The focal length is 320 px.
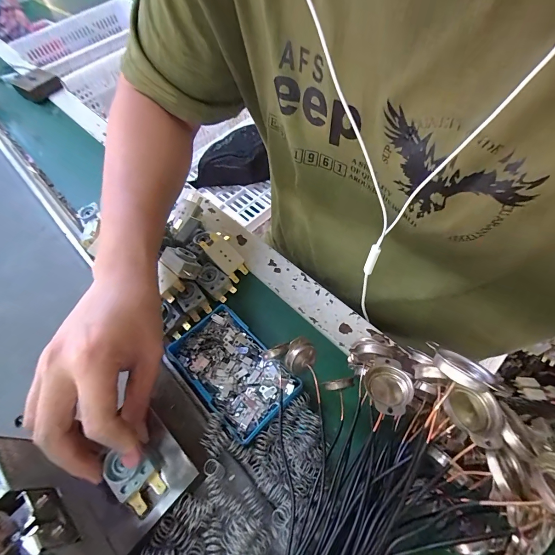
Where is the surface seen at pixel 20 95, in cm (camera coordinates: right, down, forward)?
(-59.9, -42.4, 74.2)

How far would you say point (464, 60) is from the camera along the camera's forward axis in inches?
6.44

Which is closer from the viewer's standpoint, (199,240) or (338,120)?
(338,120)

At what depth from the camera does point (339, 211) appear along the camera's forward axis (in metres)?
0.31

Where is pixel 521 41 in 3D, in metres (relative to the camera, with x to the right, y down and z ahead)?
(0.113, -0.109, 0.147)

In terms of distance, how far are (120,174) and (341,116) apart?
21.1 centimetres

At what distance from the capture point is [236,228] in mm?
401

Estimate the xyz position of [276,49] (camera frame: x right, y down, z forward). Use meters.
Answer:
(-0.001, -0.167, 0.233)

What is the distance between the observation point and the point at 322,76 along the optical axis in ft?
0.74

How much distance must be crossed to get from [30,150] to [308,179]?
1.858ft

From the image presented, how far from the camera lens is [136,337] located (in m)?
0.22

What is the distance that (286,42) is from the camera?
228 millimetres

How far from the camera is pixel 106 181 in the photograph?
30.1cm

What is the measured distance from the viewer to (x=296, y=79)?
24.3 centimetres

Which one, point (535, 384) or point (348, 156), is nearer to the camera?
point (348, 156)

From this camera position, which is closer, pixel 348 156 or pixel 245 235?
pixel 348 156

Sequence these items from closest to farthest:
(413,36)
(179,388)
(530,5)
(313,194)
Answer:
1. (530,5)
2. (413,36)
3. (179,388)
4. (313,194)

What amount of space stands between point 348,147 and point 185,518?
295 millimetres

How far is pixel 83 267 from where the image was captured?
388mm

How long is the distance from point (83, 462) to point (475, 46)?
1.057 feet

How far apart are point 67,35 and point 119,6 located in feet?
0.92

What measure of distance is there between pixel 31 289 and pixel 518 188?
447 millimetres

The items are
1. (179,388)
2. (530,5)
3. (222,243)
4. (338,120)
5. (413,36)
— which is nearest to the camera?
(530,5)
